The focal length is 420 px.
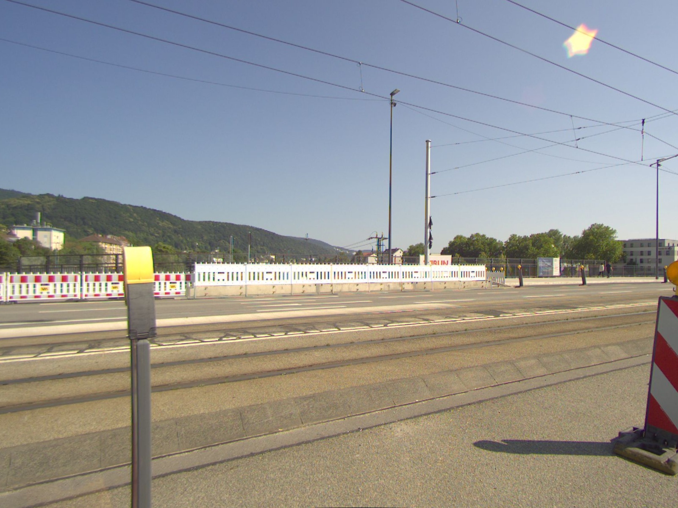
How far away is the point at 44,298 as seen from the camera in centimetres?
1654

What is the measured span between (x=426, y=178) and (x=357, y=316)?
21.1 meters

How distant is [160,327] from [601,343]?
758cm

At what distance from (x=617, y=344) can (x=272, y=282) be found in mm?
15191

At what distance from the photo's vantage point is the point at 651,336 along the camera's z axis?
3254 mm

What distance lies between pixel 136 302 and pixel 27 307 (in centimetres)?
292

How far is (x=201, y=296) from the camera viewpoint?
56.6 feet

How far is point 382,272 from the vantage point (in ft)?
74.6

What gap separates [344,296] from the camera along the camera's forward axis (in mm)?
16700

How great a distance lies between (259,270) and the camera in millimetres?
19430

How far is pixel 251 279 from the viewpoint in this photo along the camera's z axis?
1926 centimetres

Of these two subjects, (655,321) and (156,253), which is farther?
(156,253)

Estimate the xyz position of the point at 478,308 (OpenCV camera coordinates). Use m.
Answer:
(3.62, 1.36, 10.66)

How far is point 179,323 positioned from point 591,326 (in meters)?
8.07

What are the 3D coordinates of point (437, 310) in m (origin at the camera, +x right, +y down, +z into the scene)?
(2.46, 1.36, 10.25)

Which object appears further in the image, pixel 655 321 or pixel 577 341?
pixel 577 341

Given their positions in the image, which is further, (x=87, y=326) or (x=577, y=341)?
(x=87, y=326)

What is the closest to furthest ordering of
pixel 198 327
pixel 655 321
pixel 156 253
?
pixel 655 321 < pixel 198 327 < pixel 156 253

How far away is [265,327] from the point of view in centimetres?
792

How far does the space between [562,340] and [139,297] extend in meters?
15.6

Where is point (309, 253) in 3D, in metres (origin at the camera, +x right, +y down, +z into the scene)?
(-2.02, -0.04, 29.60)

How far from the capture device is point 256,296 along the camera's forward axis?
1708 centimetres

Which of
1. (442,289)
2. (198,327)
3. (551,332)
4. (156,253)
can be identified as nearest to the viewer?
(551,332)
